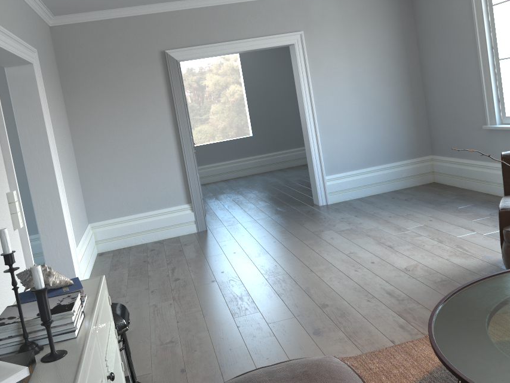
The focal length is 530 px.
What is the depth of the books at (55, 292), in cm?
210.6
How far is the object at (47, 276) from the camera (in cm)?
209.1
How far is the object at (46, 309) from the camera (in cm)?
167.4
